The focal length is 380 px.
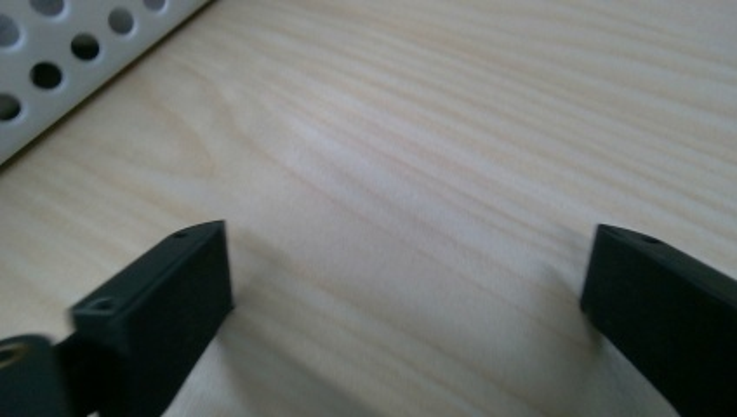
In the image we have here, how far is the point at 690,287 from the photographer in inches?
2.38

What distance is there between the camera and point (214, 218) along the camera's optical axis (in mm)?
114

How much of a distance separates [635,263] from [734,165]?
3.30 inches

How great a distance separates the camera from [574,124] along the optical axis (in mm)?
126

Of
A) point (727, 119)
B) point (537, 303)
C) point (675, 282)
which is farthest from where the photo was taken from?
point (727, 119)

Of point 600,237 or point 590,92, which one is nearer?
point 600,237

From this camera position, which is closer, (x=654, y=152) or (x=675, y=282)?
(x=675, y=282)

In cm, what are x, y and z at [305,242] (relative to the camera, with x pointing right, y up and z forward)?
(-1.8, -1.0, 11.0)

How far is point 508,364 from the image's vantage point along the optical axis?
0.096m

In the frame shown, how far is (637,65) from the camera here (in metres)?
0.137

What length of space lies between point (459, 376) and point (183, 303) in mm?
68

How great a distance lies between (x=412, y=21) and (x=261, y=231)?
0.332 feet

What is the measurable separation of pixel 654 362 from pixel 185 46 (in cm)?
16.9

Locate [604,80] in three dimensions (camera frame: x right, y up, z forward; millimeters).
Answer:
(84, 46, 134)

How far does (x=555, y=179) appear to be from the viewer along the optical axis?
4.64 inches

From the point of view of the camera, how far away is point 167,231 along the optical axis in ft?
0.366

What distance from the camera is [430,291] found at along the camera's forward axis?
104mm
